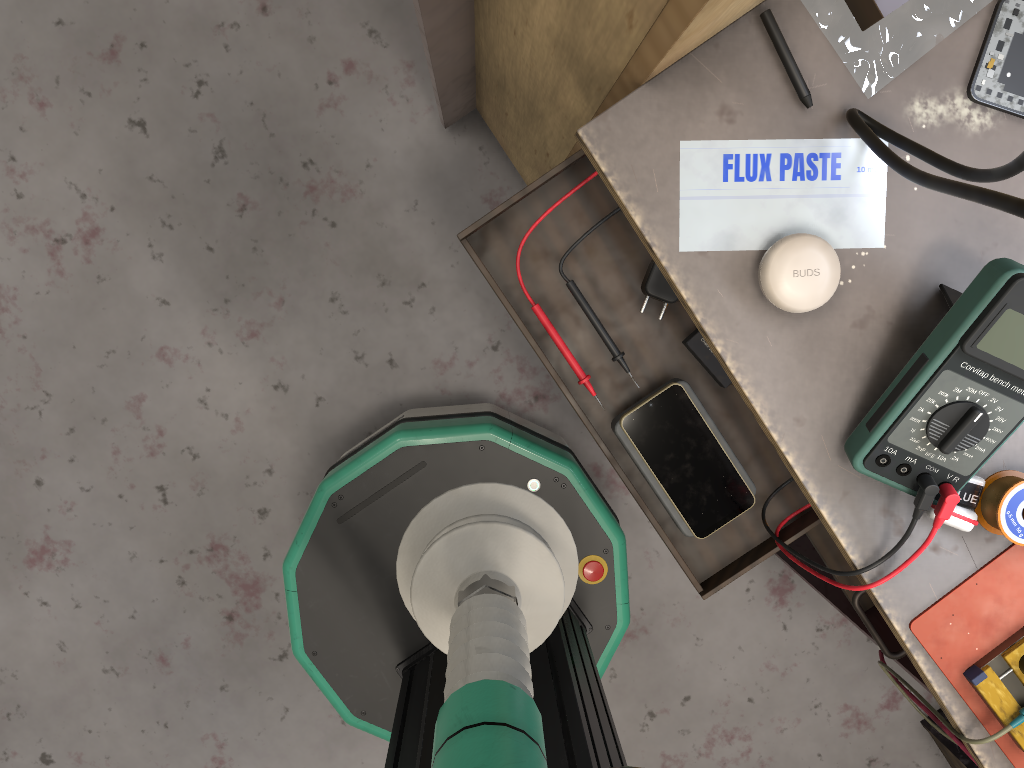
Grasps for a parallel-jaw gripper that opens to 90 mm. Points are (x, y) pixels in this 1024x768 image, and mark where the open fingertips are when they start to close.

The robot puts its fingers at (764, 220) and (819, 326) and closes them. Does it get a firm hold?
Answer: Yes

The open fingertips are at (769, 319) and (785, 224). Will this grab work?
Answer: Yes

